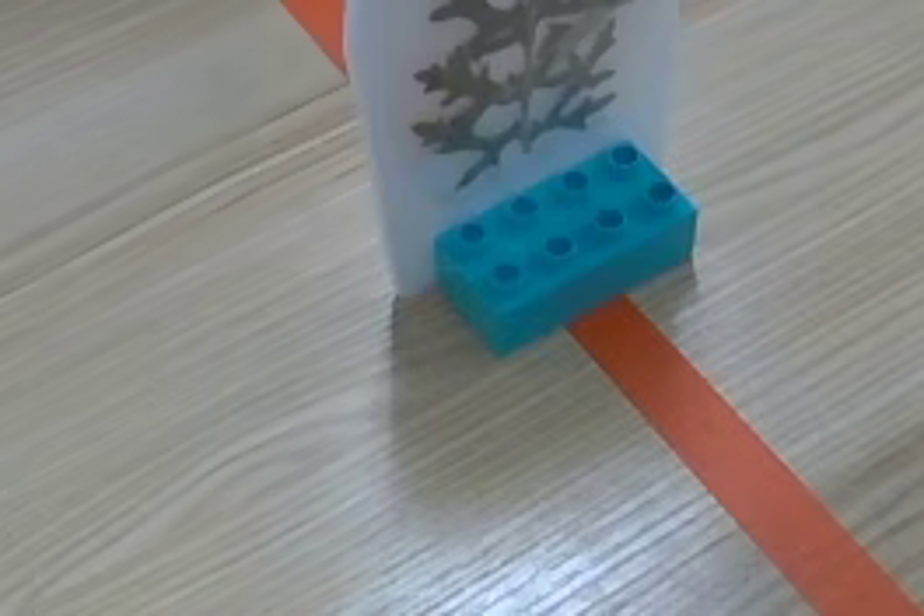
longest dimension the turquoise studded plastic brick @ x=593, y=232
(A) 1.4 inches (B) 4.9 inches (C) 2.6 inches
C
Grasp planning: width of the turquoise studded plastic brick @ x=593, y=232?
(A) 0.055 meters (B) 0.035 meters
B
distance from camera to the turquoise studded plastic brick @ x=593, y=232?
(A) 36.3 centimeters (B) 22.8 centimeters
A
